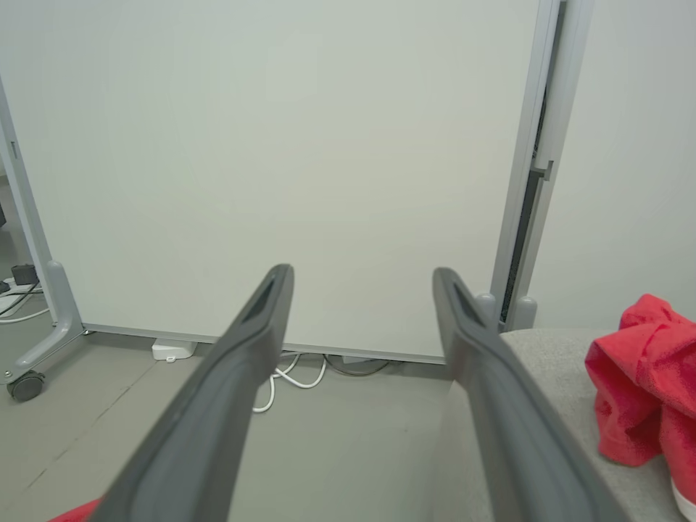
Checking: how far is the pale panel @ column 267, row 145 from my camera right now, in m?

0.643

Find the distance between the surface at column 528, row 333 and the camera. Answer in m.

0.404

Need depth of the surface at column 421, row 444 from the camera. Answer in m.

0.658

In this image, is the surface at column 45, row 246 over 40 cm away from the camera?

Yes

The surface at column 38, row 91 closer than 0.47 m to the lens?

No

